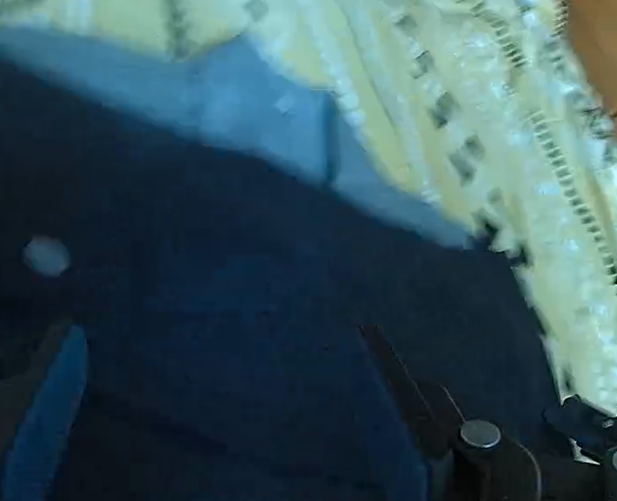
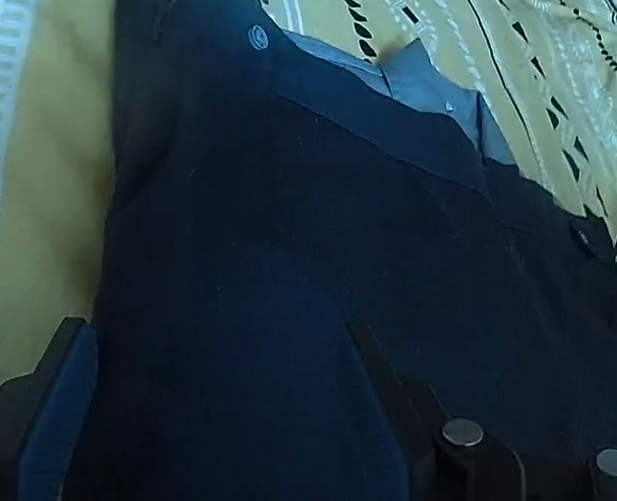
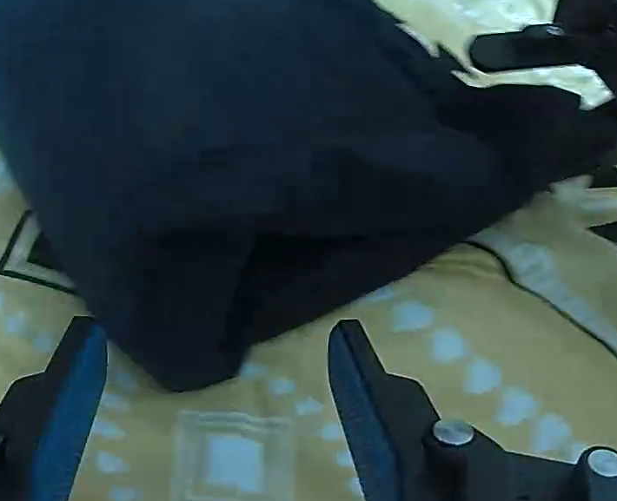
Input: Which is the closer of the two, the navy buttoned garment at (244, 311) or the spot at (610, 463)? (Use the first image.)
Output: spot at (610, 463)
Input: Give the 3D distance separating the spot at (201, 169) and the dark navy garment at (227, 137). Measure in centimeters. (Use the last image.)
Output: 2.2
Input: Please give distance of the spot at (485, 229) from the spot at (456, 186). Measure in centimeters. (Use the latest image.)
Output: 4.5
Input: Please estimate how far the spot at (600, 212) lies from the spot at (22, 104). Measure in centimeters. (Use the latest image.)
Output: 32.6
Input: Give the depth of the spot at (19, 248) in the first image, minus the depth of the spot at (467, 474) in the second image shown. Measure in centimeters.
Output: 8.6
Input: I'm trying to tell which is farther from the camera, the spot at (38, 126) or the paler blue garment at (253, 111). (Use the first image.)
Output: paler blue garment at (253, 111)
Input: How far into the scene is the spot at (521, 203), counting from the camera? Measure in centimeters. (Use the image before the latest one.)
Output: 39.3
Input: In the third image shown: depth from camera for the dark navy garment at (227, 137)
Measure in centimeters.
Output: 19.0
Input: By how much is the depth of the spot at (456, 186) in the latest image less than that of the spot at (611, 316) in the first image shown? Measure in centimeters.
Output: 46.4
